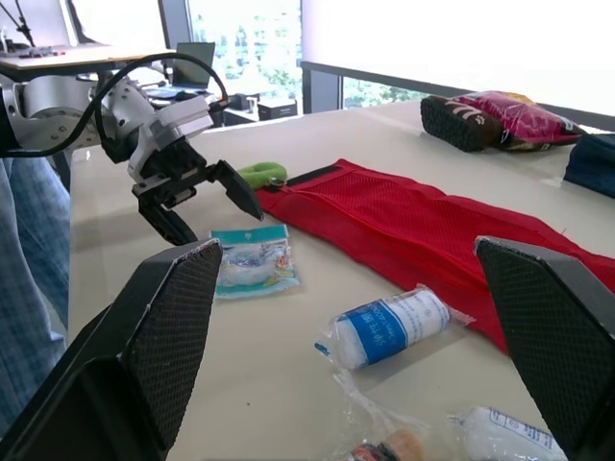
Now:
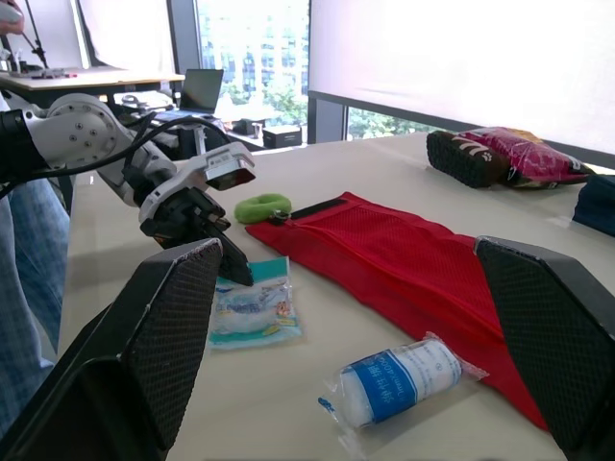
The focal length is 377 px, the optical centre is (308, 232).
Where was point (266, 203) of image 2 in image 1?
[262, 171]
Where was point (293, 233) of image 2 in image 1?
[289, 199]
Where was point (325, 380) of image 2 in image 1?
[321, 330]
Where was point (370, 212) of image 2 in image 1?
[364, 177]
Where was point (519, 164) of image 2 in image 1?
[512, 127]
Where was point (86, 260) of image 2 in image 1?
[89, 230]
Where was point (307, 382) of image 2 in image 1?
[304, 332]
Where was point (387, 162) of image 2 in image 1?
[382, 130]
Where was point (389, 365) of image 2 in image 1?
[381, 312]
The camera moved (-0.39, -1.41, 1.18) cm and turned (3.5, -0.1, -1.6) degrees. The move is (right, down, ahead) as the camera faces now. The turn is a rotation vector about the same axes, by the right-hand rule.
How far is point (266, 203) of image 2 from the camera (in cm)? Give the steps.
Same point in image 1: (262, 171)
Lens distortion: small
With the camera's turn undone = (262, 171) rotated by (-3.5, 0.1, 1.6) degrees = (264, 193)
Parallax in y = 193 − 203 = -10 px
Pixels from centre = 193 − 232 = -39 px
Depth = (focal length × move down − pixels from centre × move ahead) / parallax = (377 × (-1.41) − (-39) × 1.18) / (-10) = (-531.57 − (-46.02)) / (-10) = -485.55 / (-10) = 48.6 cm
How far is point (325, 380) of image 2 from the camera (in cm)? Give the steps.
Same point in image 1: (321, 330)
Lens distortion: small
With the camera's turn undone = (321, 330) rotated by (-3.5, 0.1, 1.6) degrees = (319, 355)
Parallax in y = 355 − 380 = -25 px
Pixels from centre = 355 − 232 = 123 px
Depth = (focal length × move down − pixels from centre × move ahead) / parallax = (377 × (-1.41) − 123 × 1.18) / (-25) = (-531.57 − 145.14) / (-25) = -676.71 / (-25) = 27.1 cm
